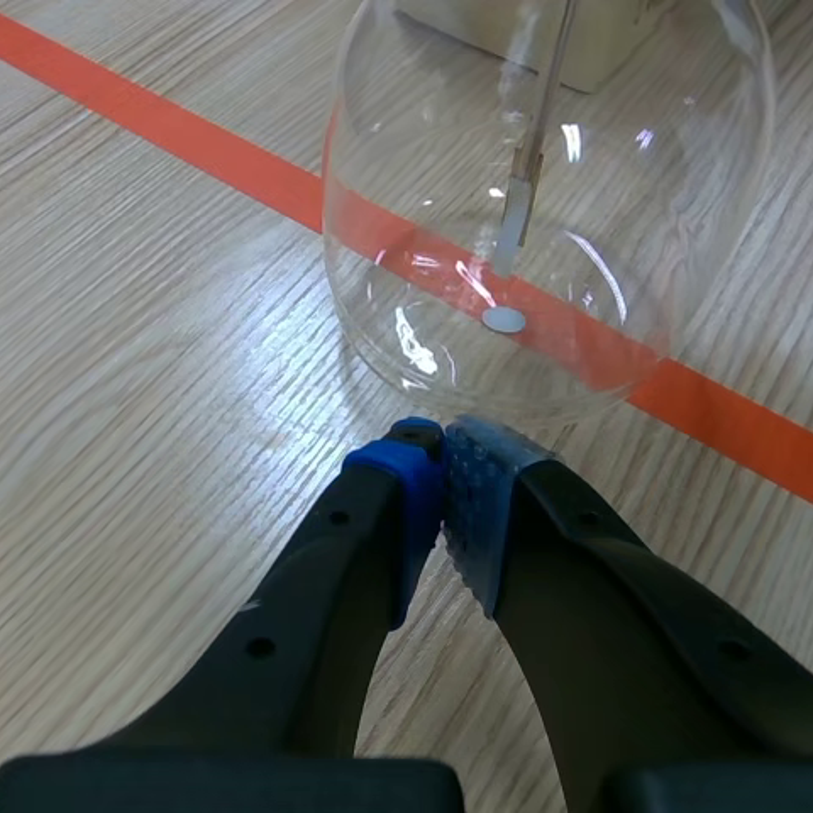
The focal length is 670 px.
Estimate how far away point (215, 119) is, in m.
0.23
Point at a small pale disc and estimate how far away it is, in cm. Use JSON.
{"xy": [505, 320], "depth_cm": 18.7}
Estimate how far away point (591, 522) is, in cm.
10.9
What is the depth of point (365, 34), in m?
0.25
